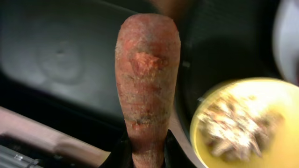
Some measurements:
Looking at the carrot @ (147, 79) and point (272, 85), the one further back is point (272, 85).
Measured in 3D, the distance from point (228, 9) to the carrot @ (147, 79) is 15.9 cm.
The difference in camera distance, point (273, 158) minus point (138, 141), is 9.5 cm.
